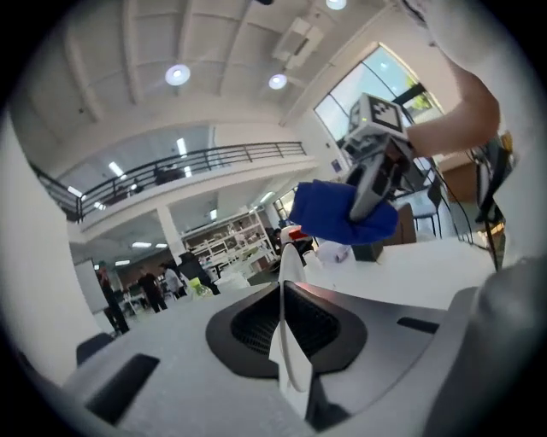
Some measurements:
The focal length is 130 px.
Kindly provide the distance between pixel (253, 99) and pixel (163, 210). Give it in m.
5.12 m
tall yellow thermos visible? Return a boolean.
false
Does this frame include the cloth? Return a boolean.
true
